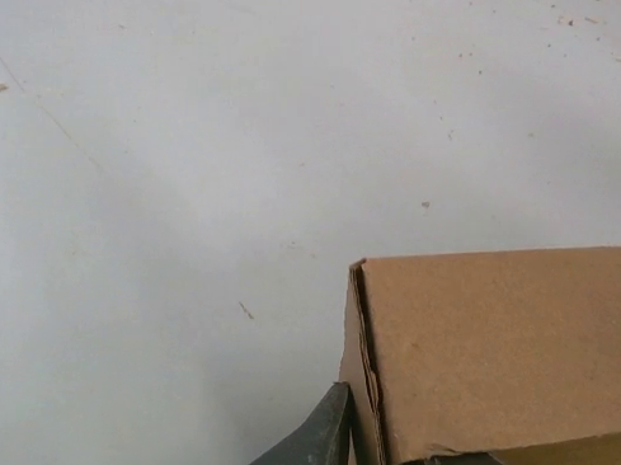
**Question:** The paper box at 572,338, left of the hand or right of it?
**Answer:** right

